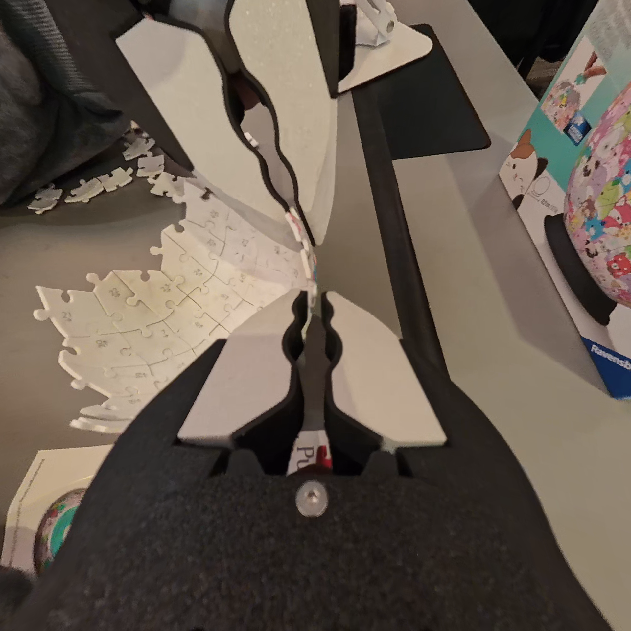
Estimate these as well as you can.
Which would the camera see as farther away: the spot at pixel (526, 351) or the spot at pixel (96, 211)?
spot at pixel (96, 211)
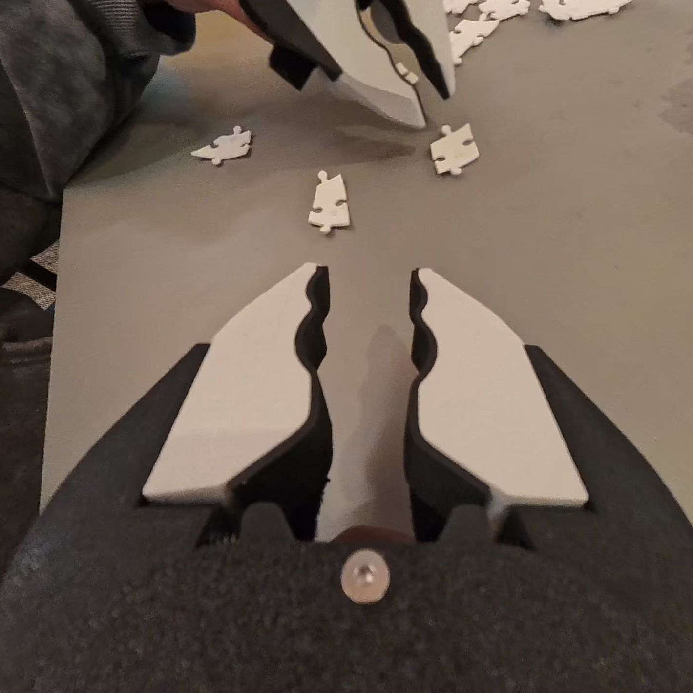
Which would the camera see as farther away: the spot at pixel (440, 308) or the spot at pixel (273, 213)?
spot at pixel (273, 213)
